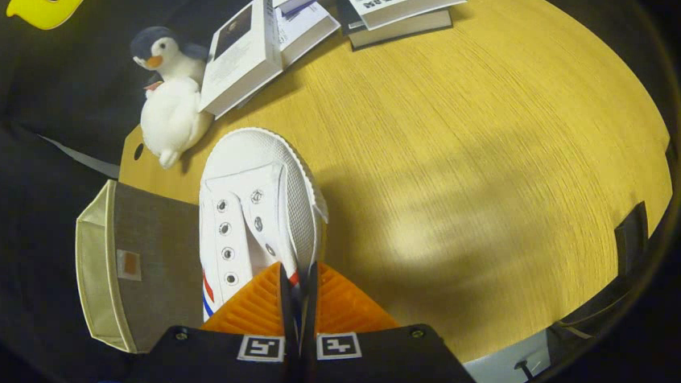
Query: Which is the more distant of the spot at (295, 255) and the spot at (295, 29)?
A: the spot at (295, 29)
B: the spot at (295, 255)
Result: A
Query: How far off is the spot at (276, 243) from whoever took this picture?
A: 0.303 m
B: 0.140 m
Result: B
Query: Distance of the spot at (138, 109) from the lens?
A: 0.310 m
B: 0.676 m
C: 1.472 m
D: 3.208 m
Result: B
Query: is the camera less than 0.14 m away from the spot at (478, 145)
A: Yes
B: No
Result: B
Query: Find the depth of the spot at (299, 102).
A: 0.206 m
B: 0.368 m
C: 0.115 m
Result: B
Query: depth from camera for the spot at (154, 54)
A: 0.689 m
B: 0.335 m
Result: B
